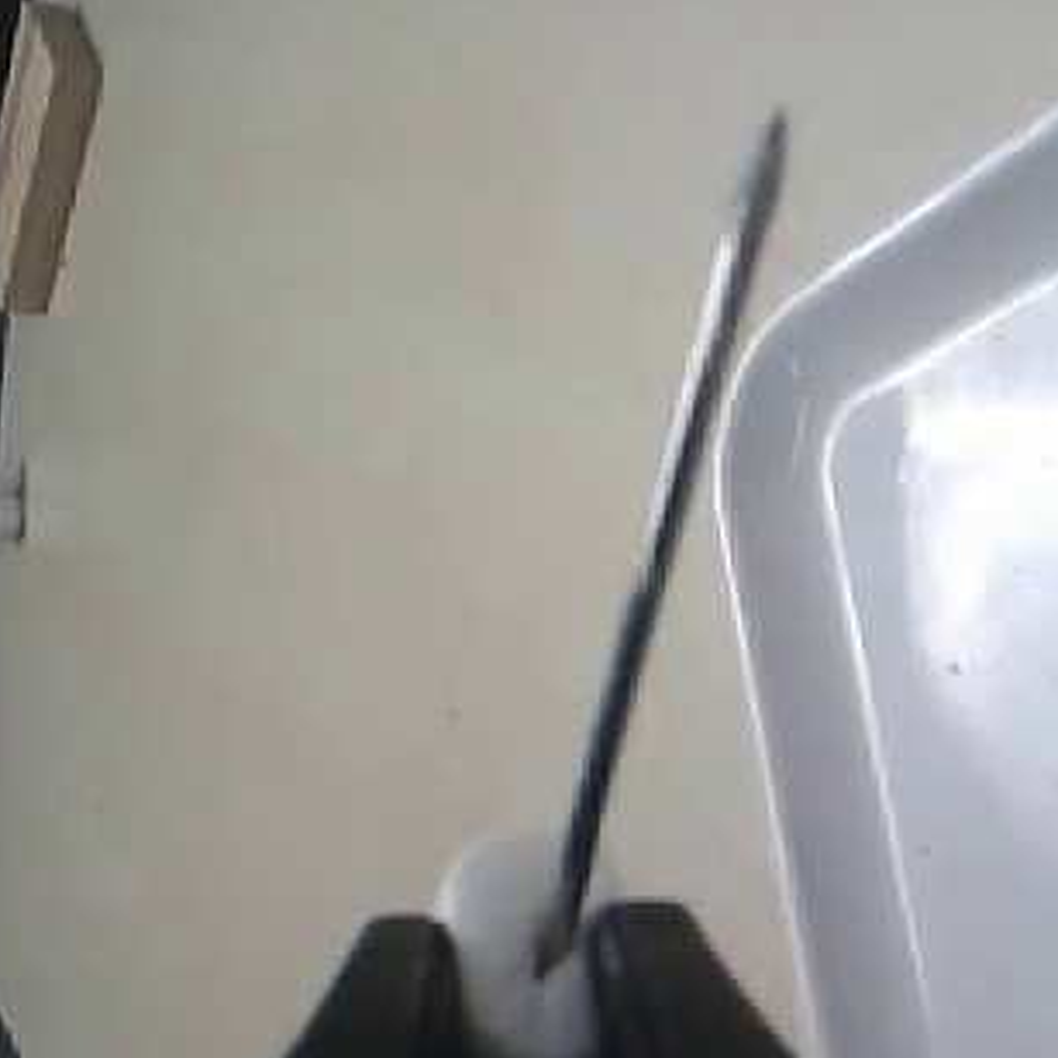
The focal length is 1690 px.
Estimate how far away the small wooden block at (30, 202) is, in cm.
68.3
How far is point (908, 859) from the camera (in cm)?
25.5
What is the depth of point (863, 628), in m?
0.266
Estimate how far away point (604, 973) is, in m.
0.107
